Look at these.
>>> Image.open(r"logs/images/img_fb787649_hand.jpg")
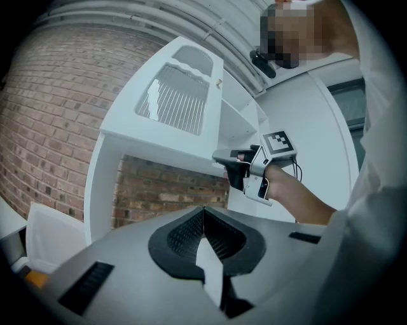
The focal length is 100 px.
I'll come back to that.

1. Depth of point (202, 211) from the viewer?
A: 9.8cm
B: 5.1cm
A
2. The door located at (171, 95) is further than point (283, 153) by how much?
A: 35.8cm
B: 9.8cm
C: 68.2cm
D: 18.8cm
B
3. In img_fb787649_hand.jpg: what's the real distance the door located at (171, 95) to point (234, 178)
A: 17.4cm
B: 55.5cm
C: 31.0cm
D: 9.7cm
C
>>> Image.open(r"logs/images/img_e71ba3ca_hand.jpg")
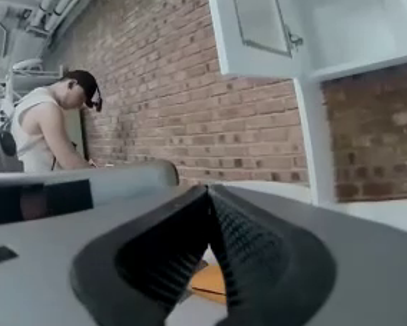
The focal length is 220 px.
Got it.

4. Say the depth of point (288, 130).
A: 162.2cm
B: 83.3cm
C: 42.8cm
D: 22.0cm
B
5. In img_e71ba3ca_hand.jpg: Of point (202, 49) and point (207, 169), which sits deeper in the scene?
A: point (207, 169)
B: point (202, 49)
A
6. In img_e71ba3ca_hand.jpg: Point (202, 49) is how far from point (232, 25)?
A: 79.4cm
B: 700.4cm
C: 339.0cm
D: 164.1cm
A
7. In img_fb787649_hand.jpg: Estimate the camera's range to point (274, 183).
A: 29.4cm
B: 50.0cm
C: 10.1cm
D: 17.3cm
D
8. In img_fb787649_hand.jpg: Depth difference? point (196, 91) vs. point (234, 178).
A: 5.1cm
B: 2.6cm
A
